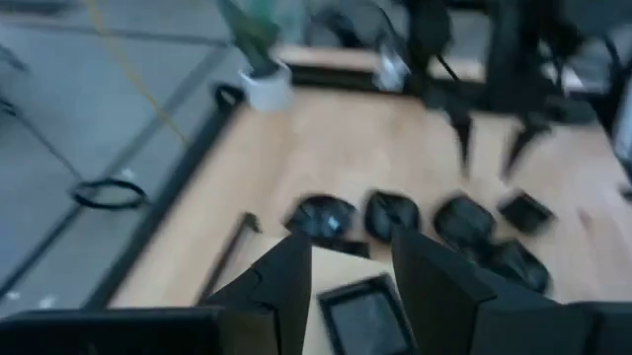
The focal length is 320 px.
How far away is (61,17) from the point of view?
3.244 metres

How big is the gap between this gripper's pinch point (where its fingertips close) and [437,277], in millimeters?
42

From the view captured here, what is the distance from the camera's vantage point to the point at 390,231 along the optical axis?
0.452 meters

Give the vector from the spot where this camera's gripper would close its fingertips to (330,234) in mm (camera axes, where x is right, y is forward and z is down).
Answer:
(7, 351, 58)

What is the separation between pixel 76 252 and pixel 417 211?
1593 mm

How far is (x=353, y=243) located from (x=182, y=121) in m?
1.915

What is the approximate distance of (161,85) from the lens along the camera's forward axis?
235.1 cm

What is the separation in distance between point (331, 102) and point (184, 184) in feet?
1.151

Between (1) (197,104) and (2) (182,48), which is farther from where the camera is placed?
(2) (182,48)

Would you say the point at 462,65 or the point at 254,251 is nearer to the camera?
the point at 254,251

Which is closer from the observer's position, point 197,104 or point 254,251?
point 254,251

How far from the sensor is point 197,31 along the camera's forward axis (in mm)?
2917

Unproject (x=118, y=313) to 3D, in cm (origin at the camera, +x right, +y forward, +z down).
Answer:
(-2.3, 3.6, 1.5)

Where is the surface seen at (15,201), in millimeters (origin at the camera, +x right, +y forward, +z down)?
(-1603, 1673, 112)

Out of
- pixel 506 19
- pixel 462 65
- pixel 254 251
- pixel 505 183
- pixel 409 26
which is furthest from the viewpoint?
pixel 462 65

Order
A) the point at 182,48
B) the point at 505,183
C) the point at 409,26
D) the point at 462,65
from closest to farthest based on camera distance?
the point at 505,183, the point at 409,26, the point at 462,65, the point at 182,48

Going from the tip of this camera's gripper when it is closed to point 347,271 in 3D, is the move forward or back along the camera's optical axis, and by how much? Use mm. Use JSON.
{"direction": "forward", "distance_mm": 179}

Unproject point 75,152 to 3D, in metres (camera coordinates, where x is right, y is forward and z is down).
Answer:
(-1.465, 1.907, -0.170)

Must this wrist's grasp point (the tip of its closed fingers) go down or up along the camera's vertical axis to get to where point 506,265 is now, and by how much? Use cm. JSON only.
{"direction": "down", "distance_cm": 9.0}

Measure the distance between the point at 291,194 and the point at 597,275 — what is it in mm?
447

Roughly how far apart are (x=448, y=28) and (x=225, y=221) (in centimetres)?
53.1

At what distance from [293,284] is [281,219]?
439mm

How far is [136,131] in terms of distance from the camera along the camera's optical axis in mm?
2007

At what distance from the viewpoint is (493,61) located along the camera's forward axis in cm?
35.8

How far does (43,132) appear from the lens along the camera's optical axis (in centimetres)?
205.2

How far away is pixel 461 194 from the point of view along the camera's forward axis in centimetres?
48.7

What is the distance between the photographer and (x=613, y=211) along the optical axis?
487 mm
